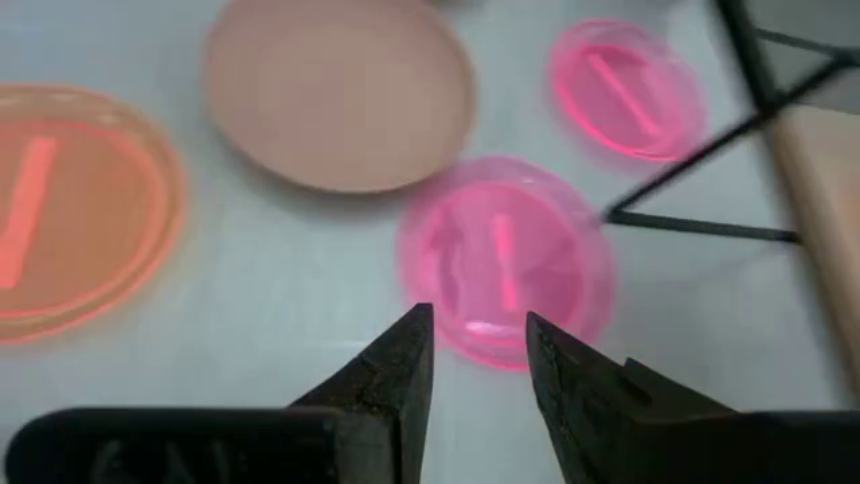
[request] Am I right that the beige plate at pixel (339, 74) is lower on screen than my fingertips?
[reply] No.
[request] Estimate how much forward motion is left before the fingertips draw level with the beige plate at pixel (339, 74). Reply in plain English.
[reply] The beige plate at pixel (339, 74) lies ahead of the gripper tips, along the gripper axis, by 11 in.
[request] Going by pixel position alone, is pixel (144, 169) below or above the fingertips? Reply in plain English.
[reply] In the image, pixel (144, 169) is above the fingertips.
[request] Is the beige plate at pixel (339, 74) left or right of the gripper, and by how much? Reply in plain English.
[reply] The lateral shift required before the jaws line up with the beige plate at pixel (339, 74) is 3 in left.
